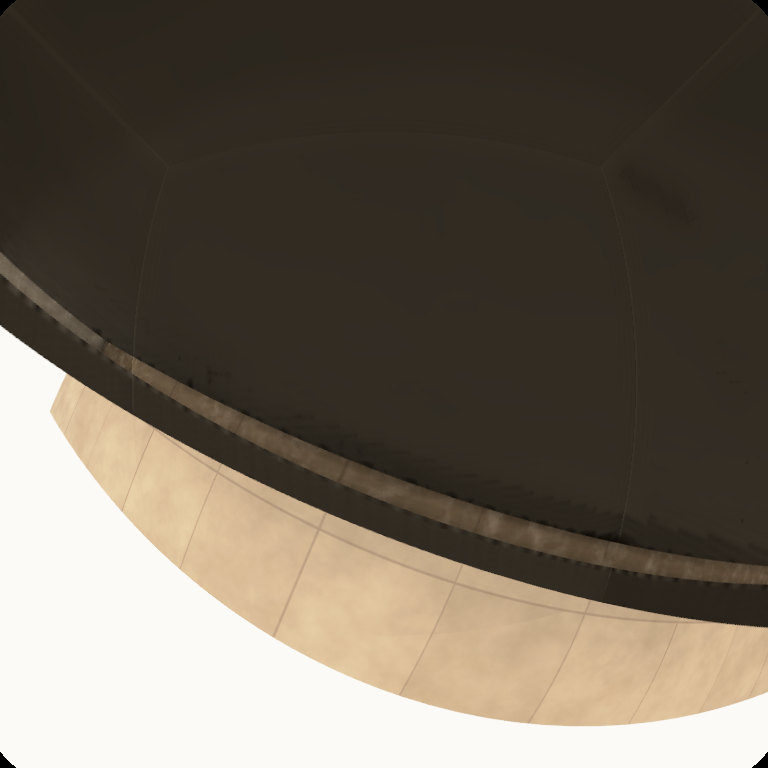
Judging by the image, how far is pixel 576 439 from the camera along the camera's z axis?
141 millimetres

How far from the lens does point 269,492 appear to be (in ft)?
2.39

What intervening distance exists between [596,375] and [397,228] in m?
0.08

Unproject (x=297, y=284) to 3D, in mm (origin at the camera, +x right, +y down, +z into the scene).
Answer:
(-32, -37, 113)

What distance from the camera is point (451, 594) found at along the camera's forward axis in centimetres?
57.7

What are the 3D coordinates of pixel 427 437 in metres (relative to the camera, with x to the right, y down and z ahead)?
(0.034, 0.042, 0.248)

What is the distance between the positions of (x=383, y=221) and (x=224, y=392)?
0.57 meters

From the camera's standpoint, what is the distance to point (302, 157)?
0.06 metres

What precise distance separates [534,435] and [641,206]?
5.44 inches

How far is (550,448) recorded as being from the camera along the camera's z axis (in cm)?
16.6

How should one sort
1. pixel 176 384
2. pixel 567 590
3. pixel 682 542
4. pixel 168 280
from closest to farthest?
pixel 567 590 → pixel 168 280 → pixel 682 542 → pixel 176 384

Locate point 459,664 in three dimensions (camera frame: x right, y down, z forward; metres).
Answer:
(0.166, 0.616, 0.500)

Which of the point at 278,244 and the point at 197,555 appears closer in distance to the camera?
the point at 278,244

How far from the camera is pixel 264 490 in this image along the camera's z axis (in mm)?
733

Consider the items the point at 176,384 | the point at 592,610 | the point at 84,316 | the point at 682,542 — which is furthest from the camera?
the point at 176,384

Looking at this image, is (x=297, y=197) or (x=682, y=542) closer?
(x=297, y=197)

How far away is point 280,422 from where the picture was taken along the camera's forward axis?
59.4 centimetres

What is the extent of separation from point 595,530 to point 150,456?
1.19m

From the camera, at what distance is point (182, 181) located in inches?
2.96

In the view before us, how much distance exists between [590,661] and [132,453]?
145.6 centimetres

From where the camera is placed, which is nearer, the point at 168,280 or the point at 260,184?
the point at 260,184

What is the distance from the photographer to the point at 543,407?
0.13m

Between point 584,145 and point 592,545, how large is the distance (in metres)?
0.80
